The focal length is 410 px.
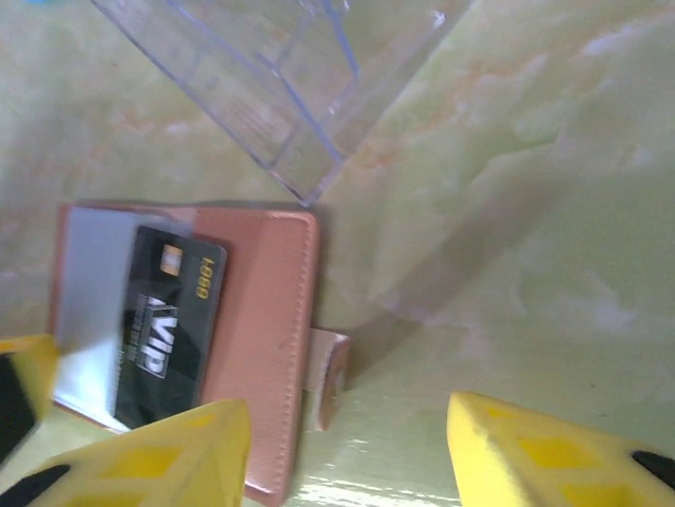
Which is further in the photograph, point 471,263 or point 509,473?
point 471,263

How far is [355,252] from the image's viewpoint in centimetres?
14.7

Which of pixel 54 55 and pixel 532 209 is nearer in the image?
pixel 532 209

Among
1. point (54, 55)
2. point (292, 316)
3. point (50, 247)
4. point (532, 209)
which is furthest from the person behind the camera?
point (54, 55)

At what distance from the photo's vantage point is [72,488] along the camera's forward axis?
0.193 feet

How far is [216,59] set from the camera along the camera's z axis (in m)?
0.192

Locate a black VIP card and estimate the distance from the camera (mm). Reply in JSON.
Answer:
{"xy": [174, 318], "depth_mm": 169}

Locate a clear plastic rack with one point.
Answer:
(275, 95)

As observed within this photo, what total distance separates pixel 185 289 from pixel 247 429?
0.090 metres

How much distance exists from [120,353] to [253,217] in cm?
8.8

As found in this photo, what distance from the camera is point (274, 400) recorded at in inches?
5.88

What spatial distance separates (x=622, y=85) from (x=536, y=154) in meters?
0.029

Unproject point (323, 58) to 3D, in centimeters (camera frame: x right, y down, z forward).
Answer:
(-0.7, -7.9, 16.5)

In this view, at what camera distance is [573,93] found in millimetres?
122

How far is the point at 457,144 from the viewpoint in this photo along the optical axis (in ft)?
0.445

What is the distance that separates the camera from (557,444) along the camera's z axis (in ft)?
0.232

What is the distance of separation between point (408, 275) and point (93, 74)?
8.83 inches

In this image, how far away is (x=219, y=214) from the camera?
0.177 m

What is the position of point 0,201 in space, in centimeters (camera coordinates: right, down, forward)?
(-22.1, -3.4, 26.4)
